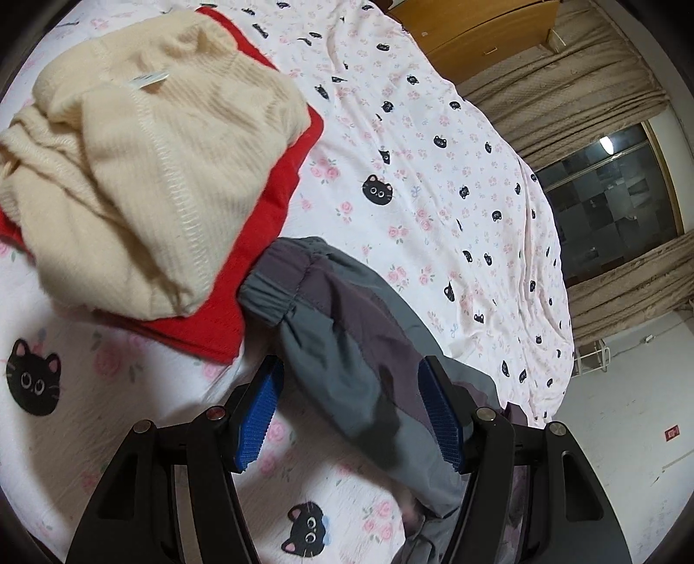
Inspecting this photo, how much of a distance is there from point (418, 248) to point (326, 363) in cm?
20.6

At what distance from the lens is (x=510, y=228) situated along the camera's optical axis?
1.948ft

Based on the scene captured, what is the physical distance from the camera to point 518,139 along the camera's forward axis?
130.9 cm

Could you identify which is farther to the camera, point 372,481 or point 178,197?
point 372,481

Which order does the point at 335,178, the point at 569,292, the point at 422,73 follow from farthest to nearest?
the point at 569,292, the point at 422,73, the point at 335,178

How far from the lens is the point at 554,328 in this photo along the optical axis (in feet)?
2.332

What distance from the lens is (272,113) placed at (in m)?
0.090

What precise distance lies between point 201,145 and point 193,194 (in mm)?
18

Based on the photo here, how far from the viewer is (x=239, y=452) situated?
0.199 ft

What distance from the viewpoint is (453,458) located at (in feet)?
0.216

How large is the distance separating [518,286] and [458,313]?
1.629 ft

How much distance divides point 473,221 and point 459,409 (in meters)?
0.586

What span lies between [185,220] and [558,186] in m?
2.164

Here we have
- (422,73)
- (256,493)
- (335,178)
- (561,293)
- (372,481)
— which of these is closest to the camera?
(256,493)

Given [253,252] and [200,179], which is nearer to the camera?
[200,179]

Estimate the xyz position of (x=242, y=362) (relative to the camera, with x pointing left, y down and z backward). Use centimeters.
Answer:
(4.6, 3.0, -10.8)

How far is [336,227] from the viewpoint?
202mm

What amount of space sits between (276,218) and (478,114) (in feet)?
2.312

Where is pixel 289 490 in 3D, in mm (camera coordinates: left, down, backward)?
(26, 90, -96)

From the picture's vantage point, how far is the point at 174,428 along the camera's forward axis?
2.54 inches

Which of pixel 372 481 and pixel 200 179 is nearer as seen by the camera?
pixel 200 179

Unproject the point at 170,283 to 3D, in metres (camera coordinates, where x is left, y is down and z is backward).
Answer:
(0.052, -0.003, -0.066)

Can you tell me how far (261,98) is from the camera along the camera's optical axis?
8.6cm
